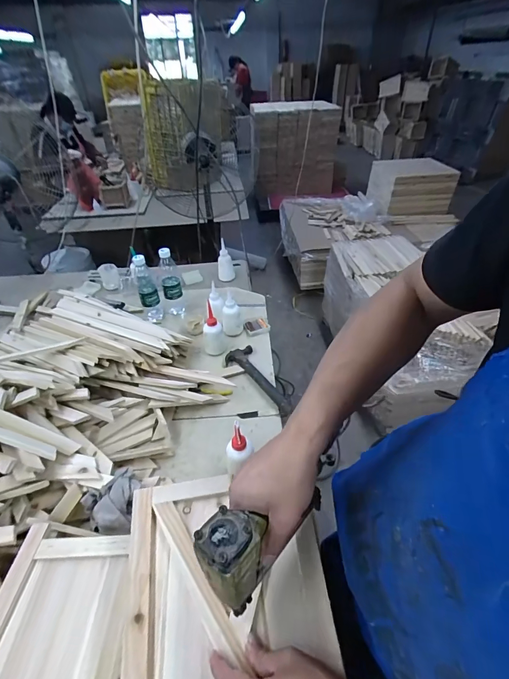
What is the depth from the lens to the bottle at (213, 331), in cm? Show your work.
Edges: (209, 299), (213, 356)
True size across the view ≈ 16.1 cm
Size in the image = √((213 − 209)² + (356 − 299)²) = 57 px
Focal length ≈ 340 px
Depth = focal length × true size / size in the image = 340 × 16.1 / 57 = 96.0 cm
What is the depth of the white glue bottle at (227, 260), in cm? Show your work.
Edges: (221, 238), (230, 282)
True size across the view ≈ 17.4 cm
Size in the image = √((230 − 221)² + (282 − 238)²) = 45 px
Depth = focal length × true size / size in the image = 340 × 17.4 / 45 = 131.5 cm
